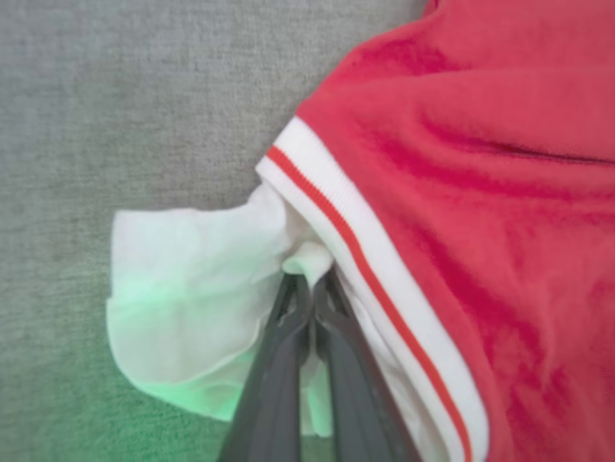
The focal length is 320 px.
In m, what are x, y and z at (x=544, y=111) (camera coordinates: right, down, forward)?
(0.091, -0.046, 0.115)

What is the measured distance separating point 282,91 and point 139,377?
0.099 meters

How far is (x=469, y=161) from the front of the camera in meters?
0.108

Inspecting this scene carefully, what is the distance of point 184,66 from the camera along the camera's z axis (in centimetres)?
10.2

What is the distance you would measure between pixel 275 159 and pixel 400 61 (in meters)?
0.061

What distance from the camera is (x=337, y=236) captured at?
96 mm

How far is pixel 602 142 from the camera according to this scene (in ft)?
0.397

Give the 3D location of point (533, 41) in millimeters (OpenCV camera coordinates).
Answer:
(93, -78, 122)

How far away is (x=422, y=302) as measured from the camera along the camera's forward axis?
0.339 ft

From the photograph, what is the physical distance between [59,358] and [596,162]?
0.199 metres

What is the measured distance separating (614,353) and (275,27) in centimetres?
18.2

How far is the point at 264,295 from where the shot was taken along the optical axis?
0.312ft

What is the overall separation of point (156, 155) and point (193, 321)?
2.03 inches

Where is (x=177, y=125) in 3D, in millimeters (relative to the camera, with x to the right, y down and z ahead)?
(-41, -34, 99)

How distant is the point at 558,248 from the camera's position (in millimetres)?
117

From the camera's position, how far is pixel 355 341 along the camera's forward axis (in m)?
0.069

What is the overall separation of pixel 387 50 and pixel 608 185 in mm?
104

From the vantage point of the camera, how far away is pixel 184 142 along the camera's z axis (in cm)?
9.9
